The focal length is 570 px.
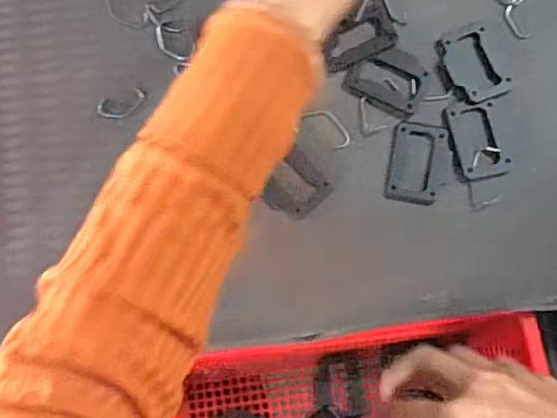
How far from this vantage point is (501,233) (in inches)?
14.52

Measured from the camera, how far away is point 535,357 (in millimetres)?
382

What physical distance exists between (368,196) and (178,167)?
152 mm

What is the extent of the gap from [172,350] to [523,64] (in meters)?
0.286

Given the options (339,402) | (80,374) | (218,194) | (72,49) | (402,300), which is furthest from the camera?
(339,402)

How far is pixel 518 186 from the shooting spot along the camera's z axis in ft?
1.214

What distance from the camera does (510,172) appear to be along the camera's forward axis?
0.370m

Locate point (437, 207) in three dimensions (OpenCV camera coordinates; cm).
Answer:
(10.3, -0.1, 36.9)

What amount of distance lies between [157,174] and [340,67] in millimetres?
174

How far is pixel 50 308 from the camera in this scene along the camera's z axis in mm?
258

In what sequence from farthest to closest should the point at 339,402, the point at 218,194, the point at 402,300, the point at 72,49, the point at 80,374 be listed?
the point at 339,402 → the point at 72,49 → the point at 402,300 → the point at 218,194 → the point at 80,374

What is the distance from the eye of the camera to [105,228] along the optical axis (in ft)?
0.865

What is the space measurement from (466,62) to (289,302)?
19.6 centimetres

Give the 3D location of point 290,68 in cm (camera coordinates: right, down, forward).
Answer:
(0.6, -6.9, 27.9)

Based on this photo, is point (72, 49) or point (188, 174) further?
point (72, 49)

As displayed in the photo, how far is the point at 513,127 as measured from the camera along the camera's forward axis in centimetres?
37.1

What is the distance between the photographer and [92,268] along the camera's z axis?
25.7 cm

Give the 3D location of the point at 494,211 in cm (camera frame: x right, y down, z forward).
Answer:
(14.0, 0.2, 36.9)

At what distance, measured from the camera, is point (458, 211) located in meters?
0.369

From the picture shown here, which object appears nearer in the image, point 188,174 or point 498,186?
point 188,174

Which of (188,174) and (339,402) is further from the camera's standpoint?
(339,402)

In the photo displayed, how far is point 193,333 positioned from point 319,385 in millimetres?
236

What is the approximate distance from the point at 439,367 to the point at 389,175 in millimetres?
130
